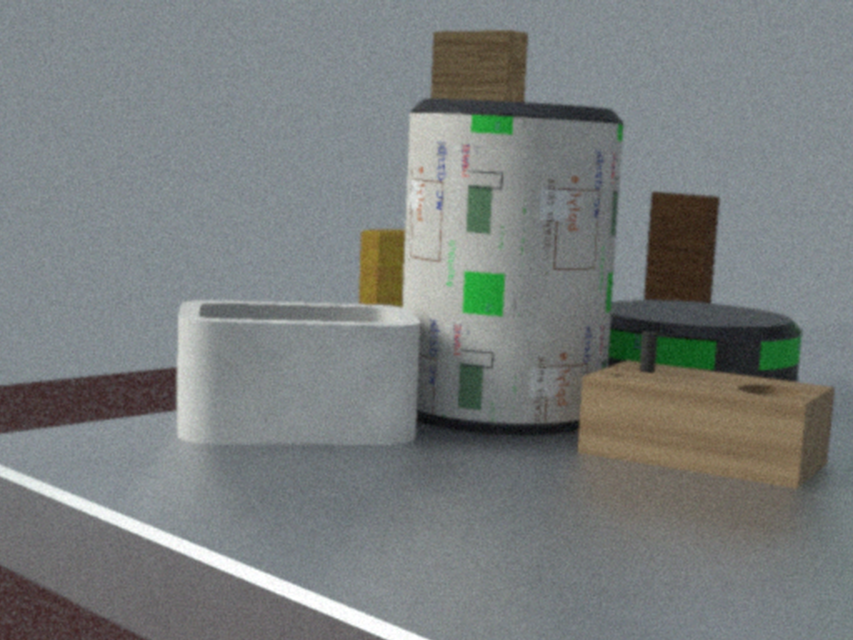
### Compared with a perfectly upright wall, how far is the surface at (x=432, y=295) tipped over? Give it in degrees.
0°.

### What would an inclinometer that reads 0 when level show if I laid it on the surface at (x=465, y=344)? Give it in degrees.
90°.

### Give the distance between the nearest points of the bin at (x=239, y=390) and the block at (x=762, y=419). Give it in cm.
5.4 cm.

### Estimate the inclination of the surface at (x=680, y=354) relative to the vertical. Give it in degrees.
0°.

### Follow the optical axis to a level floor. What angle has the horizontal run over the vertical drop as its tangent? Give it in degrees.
82°.

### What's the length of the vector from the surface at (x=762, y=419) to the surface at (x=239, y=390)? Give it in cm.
16.1 cm.

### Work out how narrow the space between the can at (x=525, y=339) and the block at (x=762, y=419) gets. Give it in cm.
0.9 cm.

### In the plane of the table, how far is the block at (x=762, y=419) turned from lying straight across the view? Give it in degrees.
30°.

